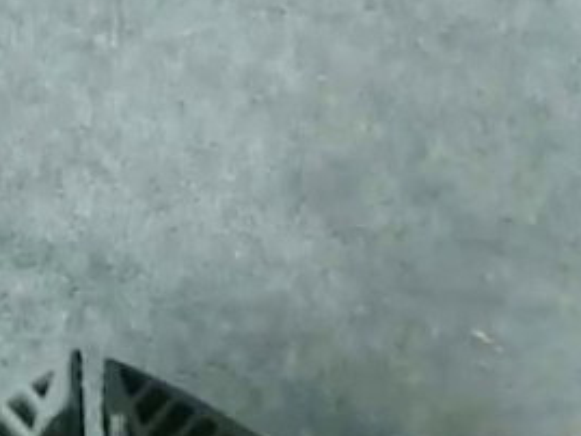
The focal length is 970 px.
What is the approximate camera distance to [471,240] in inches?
8.35

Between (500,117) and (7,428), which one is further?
(500,117)

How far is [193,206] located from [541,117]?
0.271 feet

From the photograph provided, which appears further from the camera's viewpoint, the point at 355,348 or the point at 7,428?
the point at 355,348

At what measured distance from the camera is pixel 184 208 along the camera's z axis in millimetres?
194

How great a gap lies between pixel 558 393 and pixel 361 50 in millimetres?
83

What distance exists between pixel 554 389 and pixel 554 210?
0.039 m

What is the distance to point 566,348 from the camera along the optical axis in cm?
21.2

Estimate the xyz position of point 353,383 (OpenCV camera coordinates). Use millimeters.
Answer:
(12, 33, 196)

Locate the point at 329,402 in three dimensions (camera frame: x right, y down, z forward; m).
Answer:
(0.007, 0.036, 0.193)

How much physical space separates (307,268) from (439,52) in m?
0.060

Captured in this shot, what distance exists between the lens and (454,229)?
0.211 metres

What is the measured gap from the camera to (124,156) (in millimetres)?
193

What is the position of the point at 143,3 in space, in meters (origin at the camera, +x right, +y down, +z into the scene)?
(-0.031, -0.045, 0.203)

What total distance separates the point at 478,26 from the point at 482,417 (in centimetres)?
8.7

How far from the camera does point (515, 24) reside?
0.230 m

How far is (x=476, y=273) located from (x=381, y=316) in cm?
2.4

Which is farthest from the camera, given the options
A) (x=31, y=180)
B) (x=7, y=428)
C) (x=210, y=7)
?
(x=210, y=7)

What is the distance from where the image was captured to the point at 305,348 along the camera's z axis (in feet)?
0.638

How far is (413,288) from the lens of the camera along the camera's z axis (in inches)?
8.07

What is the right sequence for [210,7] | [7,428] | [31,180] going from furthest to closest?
[210,7], [31,180], [7,428]

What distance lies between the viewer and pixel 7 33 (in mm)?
192
